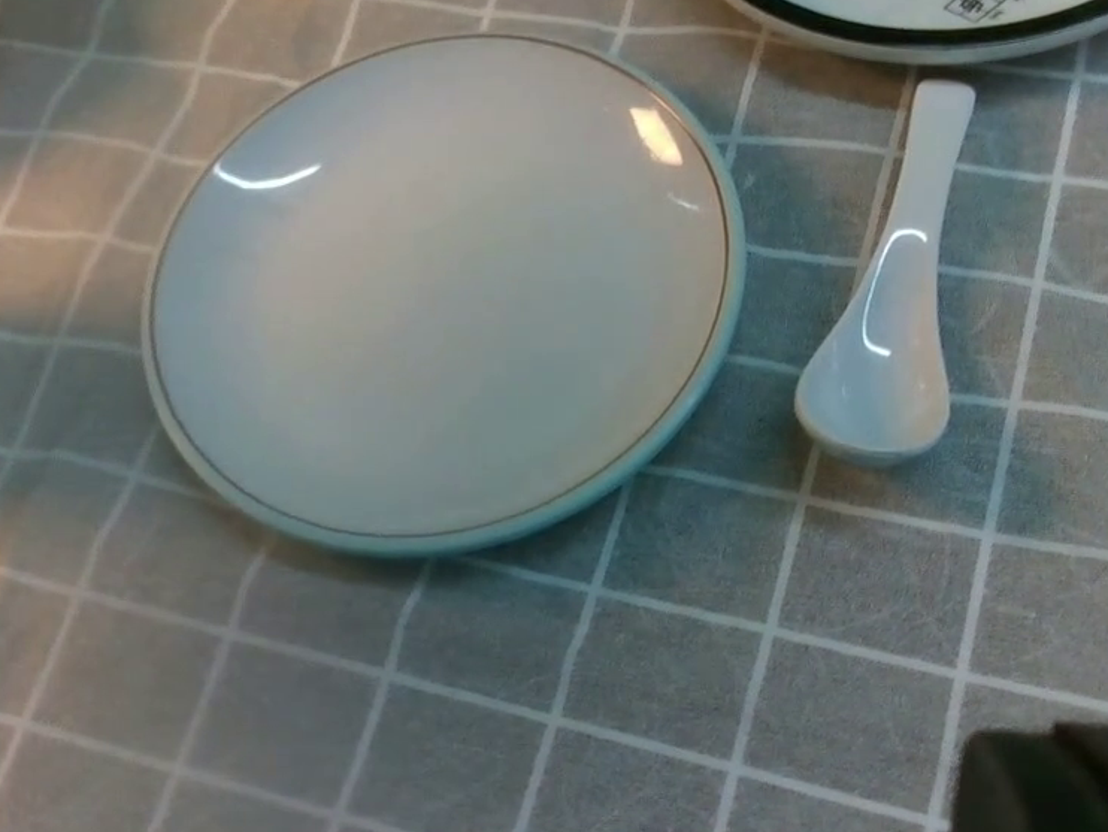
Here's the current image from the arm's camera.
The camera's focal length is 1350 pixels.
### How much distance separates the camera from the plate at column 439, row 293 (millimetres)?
415 mm

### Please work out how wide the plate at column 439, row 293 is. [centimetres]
18.3 cm

